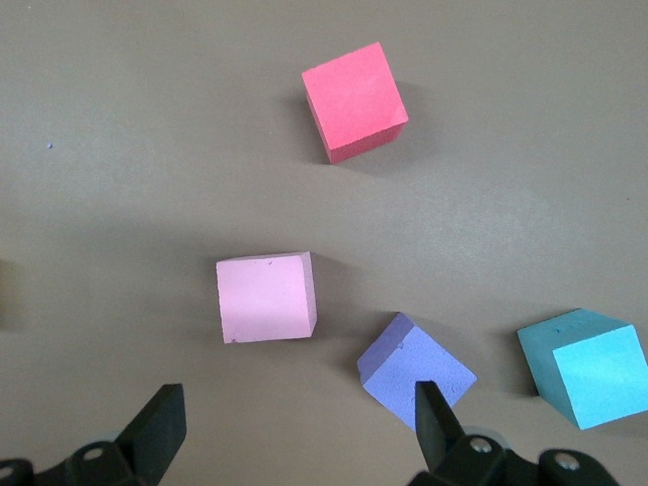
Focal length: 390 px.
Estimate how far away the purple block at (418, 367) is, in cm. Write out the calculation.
Physical span ~ 5.8 cm
Endpoints: (385, 406), (439, 344)
Span in the image = sqrt((439 - 385)**2 + (406 - 344)**2) = 82 px
Distance = focal length * physical span / span in the image = 390 * 5.8 / 82 = 27.6 cm
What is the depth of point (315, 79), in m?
0.276
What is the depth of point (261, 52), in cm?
33.5
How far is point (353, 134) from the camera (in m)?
0.274
